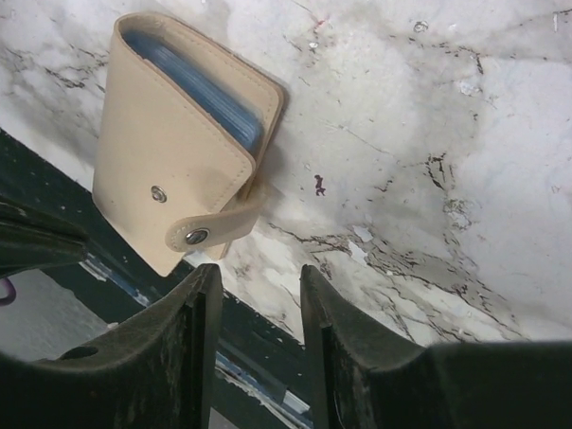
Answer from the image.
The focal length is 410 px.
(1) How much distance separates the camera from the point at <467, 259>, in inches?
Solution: approximately 6.0 in
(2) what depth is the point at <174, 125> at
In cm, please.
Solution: approximately 15.9 cm
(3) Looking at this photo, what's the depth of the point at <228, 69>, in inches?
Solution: approximately 6.3 in
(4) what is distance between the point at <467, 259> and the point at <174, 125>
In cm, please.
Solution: approximately 12.1 cm
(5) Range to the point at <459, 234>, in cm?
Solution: approximately 14.9 cm
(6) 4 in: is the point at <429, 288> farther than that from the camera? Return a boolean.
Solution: true
